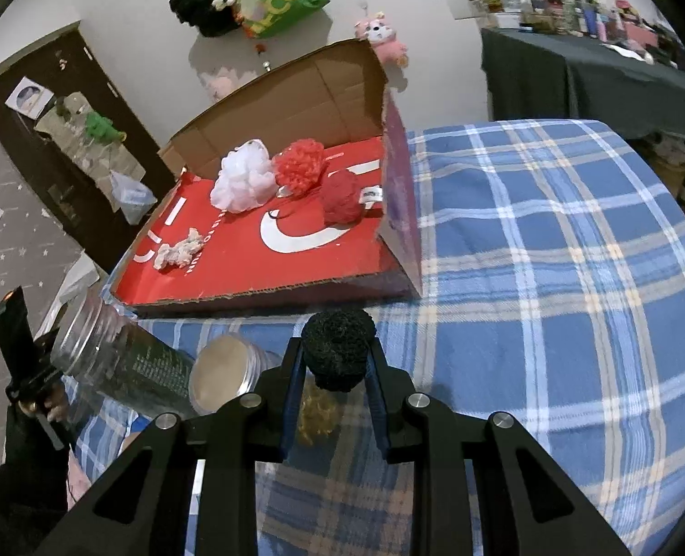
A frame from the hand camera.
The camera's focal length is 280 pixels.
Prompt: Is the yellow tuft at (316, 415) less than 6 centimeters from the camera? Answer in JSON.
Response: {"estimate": false}

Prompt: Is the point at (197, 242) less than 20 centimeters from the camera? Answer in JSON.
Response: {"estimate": false}

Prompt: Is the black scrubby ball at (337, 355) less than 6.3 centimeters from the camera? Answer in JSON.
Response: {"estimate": false}

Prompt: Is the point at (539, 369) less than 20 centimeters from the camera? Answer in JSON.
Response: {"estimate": true}

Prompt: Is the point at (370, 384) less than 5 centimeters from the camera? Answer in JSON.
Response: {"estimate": false}

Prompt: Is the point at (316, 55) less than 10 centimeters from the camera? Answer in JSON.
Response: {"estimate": false}

